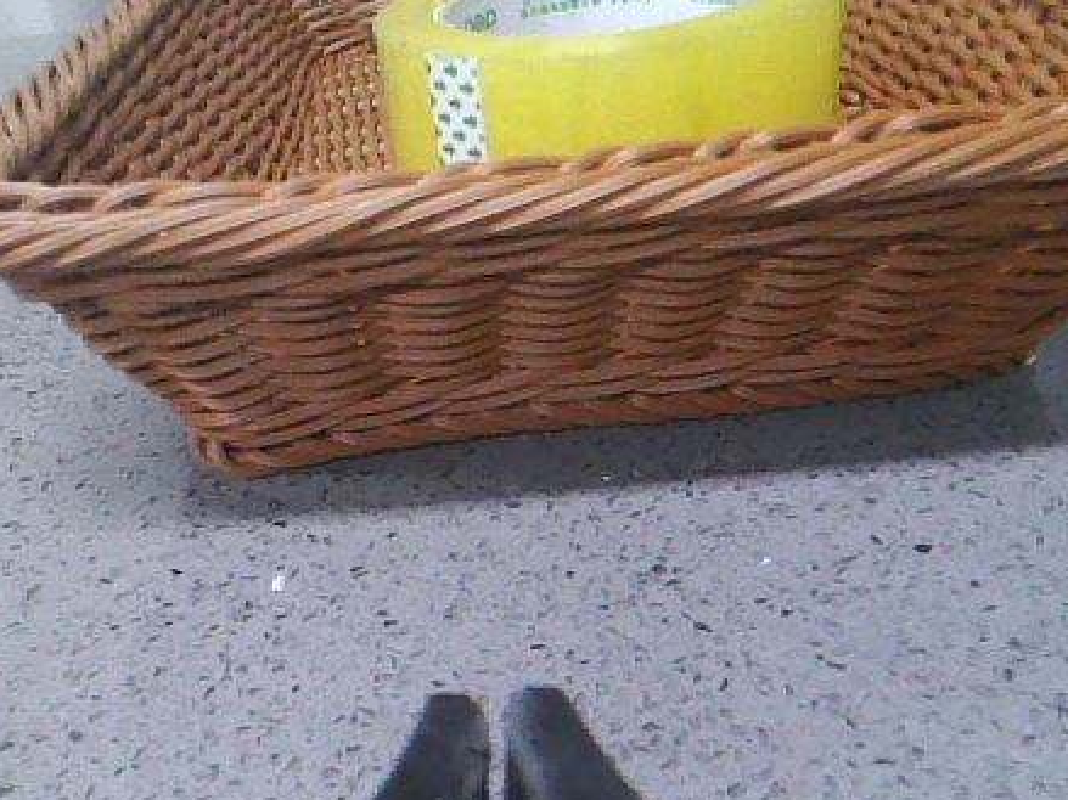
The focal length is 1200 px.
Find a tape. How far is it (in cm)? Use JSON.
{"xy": [611, 52], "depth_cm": 24.7}
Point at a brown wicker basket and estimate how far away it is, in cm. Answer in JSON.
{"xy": [558, 229], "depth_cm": 18.6}
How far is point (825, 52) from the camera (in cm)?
26.4
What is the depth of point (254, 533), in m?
0.232
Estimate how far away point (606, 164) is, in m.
0.188
